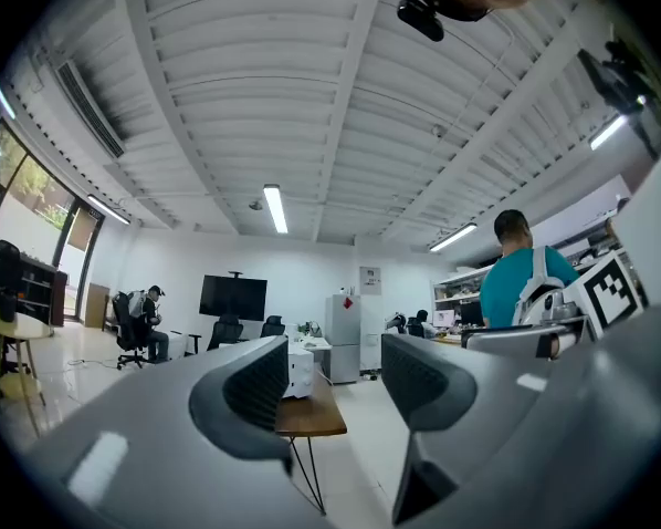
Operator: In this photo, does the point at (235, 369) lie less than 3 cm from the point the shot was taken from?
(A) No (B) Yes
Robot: A
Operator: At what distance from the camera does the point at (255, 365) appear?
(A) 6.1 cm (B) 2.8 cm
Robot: A
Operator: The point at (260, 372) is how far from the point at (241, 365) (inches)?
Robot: 0.5 in
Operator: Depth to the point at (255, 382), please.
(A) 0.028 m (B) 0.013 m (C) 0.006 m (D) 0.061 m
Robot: D
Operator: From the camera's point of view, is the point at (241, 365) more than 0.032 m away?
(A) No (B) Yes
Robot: B
